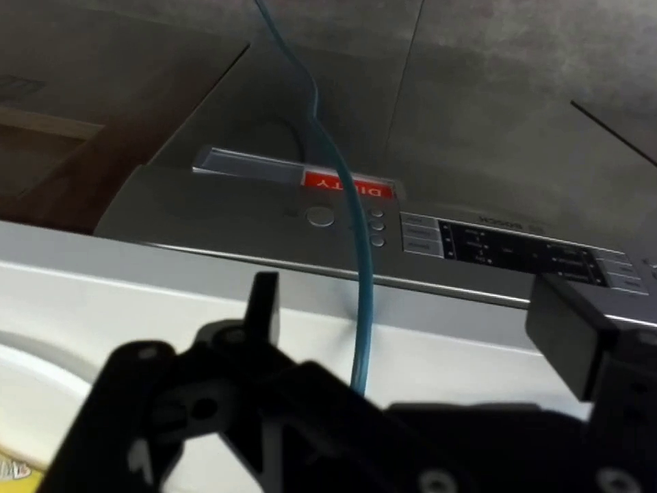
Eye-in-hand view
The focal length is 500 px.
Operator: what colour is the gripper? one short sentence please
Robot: the gripper is black.
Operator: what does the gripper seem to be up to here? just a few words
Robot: working near a dishwasher, exact task unclear
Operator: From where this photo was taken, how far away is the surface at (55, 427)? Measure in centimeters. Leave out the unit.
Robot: 35.2
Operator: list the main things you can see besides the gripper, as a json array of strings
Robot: ["dishwasher front with control panel", "red dirty label", "blue cable", "white surface", "part of a round white dish", "yellow item in the corner"]
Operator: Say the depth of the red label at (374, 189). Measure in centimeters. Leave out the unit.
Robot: 42.7
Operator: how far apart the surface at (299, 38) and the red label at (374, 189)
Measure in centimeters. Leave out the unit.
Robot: 64.4
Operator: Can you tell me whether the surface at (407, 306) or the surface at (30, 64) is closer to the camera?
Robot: surface at (407, 306)
